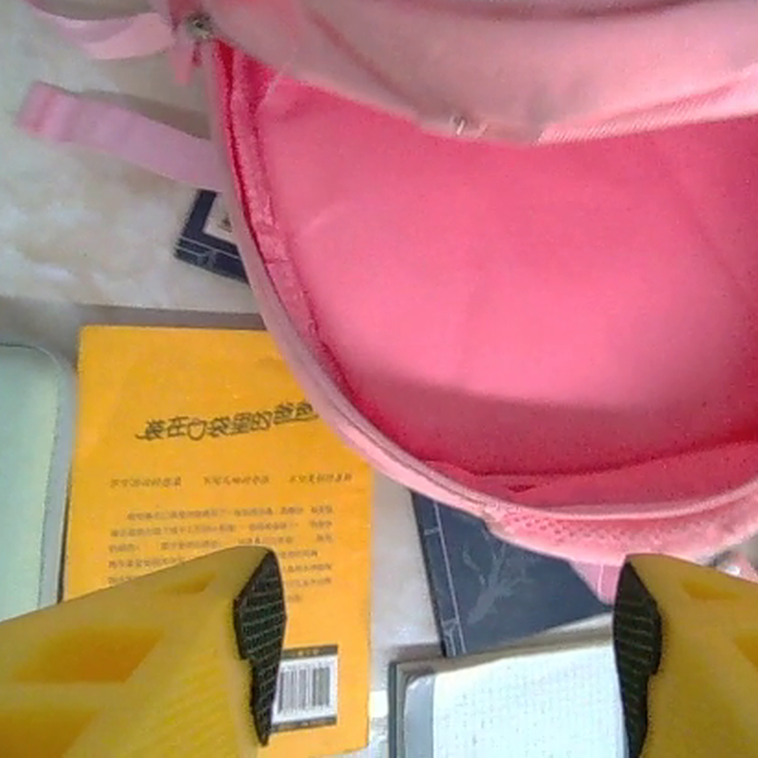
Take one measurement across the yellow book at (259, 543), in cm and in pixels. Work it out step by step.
True size ≈ 14.1 cm
Endpoints: (66, 538), (369, 546)
Size in pixels = √((369 - 66)² + (546 - 538)²) = 303 px
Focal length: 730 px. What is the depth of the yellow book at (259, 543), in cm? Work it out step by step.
Depth = focal length × true size / size in pixels = 730 × 14.1 / 303 = 34.0 cm
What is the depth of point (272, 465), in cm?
35.9
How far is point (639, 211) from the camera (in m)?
0.338
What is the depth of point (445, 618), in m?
0.384
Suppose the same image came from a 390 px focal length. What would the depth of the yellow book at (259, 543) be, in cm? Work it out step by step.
Depth = focal length × true size / size in pixels = 390 × 14.1 / 303 = 18.1 cm
